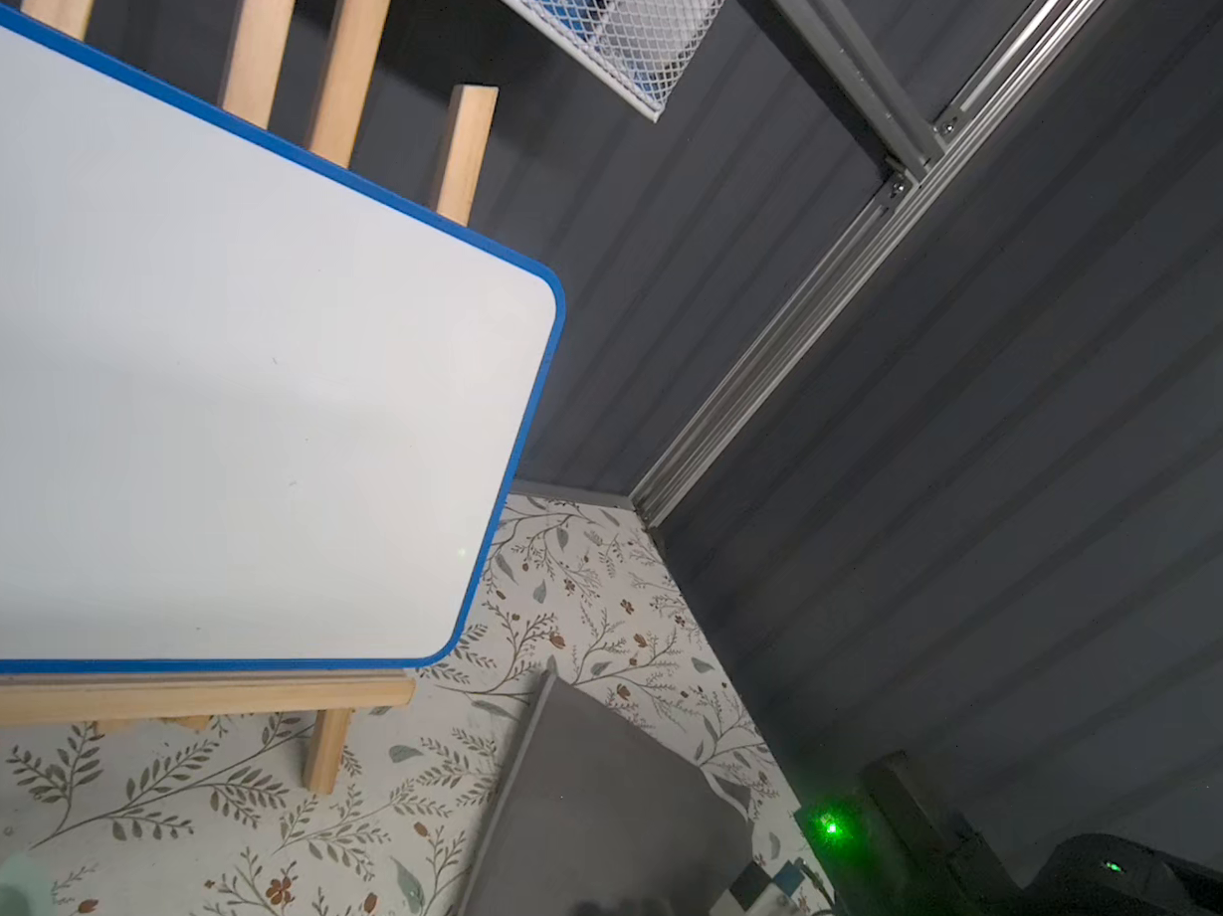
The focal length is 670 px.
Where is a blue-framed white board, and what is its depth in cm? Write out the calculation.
Pixel: (95, 396)
Edges: (108, 57), (108, 670)
Size in the image = 670 - 57 = 613 px
Real size ≈ 21.2 cm
Distance = focal length × real size / size in the image = 670 × 21.2 / 613 = 23.2 cm
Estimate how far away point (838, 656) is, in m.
0.696
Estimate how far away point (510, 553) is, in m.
0.631
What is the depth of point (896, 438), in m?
0.664
